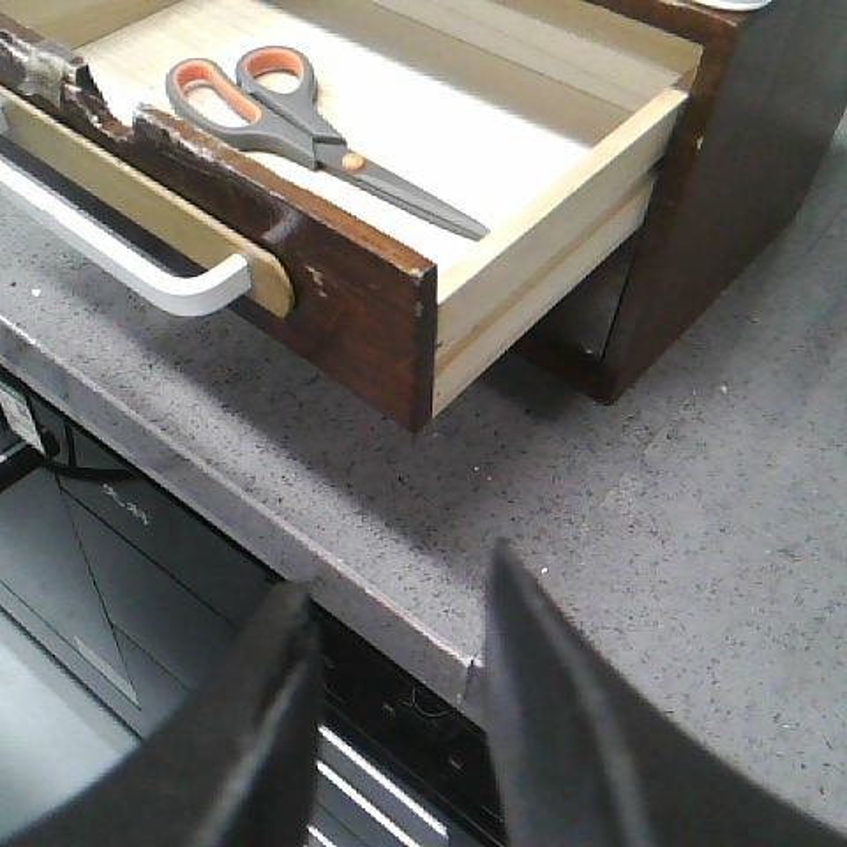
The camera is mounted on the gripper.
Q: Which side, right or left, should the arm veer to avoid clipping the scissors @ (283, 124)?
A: right
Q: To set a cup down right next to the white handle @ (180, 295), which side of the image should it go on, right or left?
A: left
